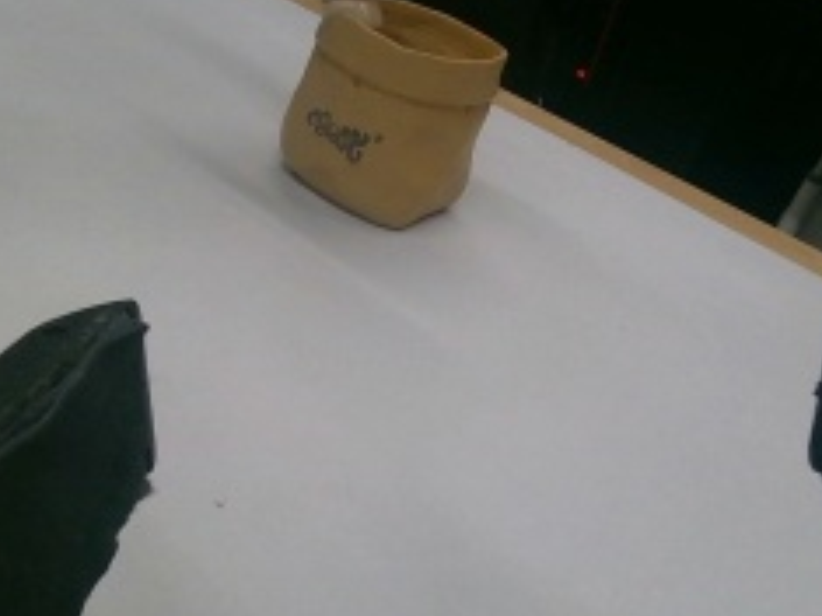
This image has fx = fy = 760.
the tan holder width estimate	7.6 cm
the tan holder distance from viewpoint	29.9 cm
